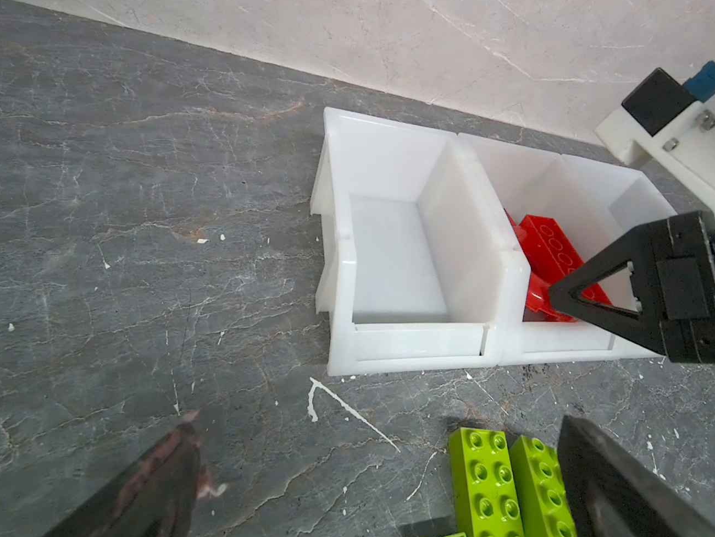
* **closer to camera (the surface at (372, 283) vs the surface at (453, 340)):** The surface at (453, 340)
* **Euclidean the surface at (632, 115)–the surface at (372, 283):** 20.0 cm
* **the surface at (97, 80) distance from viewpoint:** 35.0 cm
